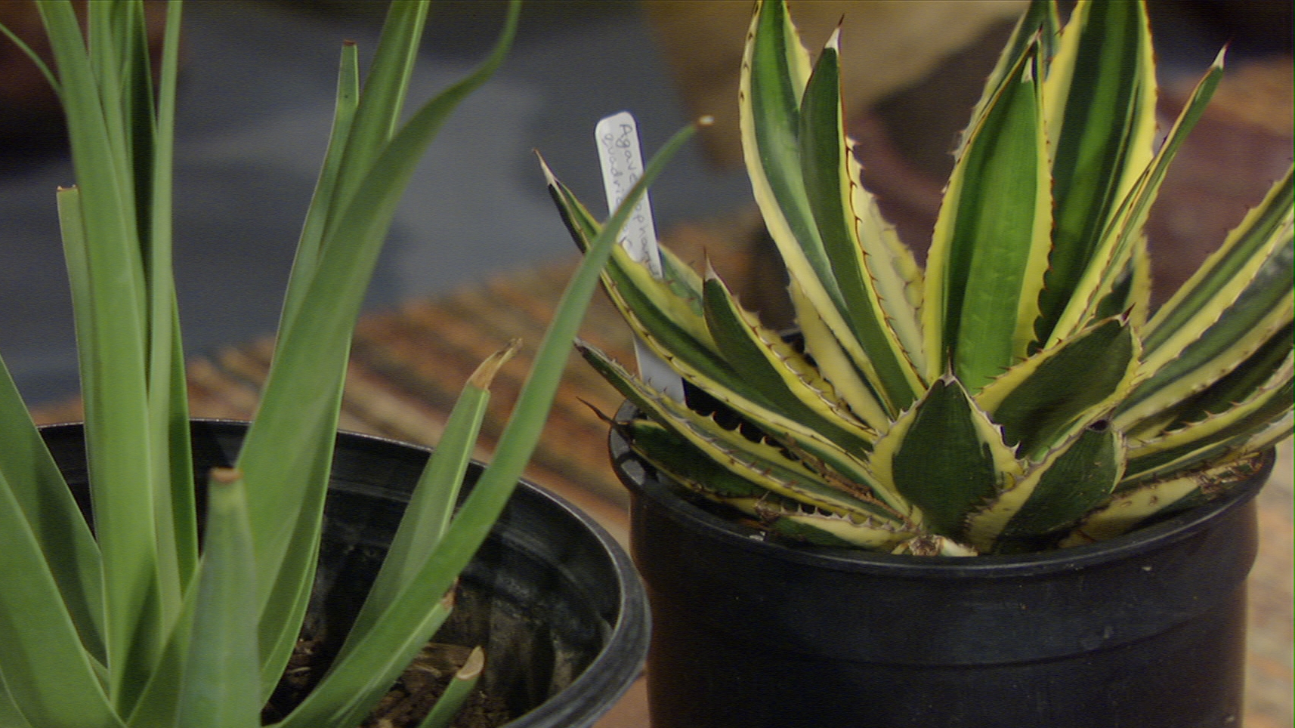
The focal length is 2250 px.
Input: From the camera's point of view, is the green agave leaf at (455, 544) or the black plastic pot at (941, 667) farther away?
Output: The black plastic pot is farther.
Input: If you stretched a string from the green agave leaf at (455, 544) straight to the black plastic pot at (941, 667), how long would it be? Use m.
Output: It's about 0.180 meters.
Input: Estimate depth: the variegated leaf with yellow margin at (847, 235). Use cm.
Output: Close to 61.3 centimeters.
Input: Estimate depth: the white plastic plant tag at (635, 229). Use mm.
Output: I'd say 682 millimeters.
